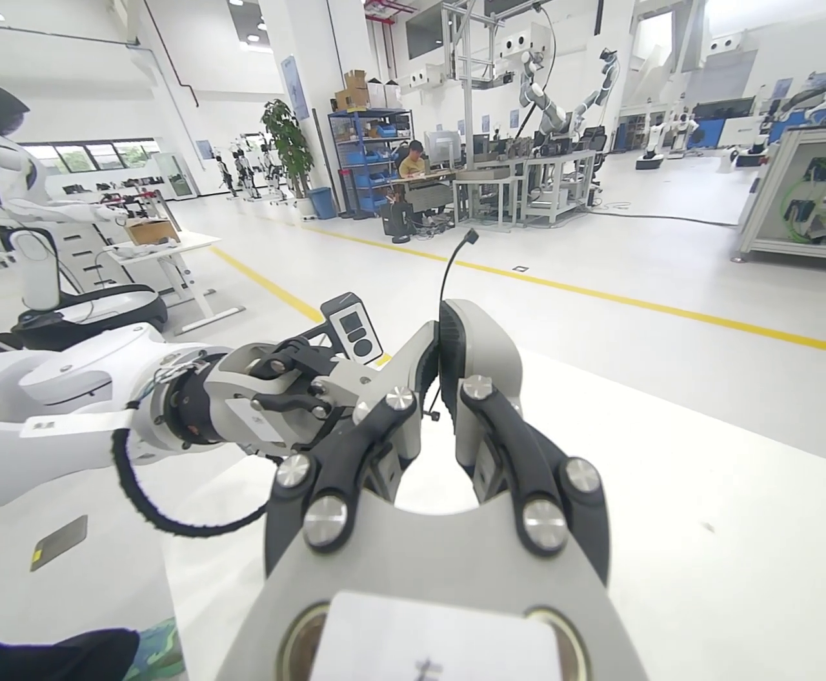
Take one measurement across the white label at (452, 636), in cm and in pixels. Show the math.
Actual span ≈ 3.6 cm
Edge pixels: (322, 636), (554, 636)
Span in the image = 554 − 322 = 232 px
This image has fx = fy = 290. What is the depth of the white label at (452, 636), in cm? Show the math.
Distance = focal length × actual span / span in the image = 290 × 3.6 / 232 = 4.5 cm
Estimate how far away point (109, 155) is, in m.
4.98
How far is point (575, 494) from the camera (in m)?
0.06
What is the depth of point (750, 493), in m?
0.34
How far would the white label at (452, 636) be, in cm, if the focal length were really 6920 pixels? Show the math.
Distance = focal length × actual span / span in the image = 6920 × 3.6 / 232 = 107.4 cm
